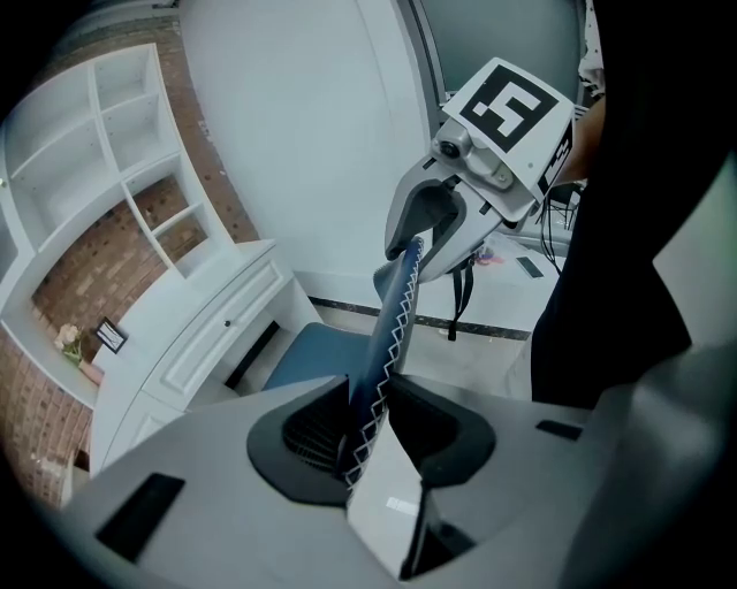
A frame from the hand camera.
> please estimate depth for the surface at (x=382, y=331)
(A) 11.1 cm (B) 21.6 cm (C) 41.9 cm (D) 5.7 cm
A
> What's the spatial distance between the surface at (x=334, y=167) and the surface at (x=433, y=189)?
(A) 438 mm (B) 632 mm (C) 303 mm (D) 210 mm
B
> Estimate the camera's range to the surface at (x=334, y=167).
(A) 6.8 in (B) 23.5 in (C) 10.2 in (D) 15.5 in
B
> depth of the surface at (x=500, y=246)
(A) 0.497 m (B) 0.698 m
B
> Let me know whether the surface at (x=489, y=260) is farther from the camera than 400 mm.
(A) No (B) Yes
B
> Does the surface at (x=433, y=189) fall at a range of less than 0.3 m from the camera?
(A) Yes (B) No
A
